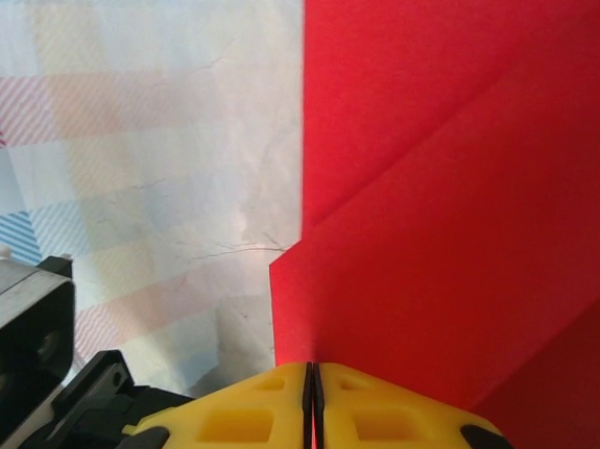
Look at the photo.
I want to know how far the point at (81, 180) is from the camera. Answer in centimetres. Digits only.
26.1
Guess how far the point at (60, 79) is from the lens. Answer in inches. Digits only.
9.2
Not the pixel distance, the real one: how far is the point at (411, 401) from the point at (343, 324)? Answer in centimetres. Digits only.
2.1
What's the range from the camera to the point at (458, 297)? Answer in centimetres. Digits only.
6.8
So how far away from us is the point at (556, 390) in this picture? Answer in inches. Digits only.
2.4
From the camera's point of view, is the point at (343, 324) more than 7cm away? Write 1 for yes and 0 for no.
1
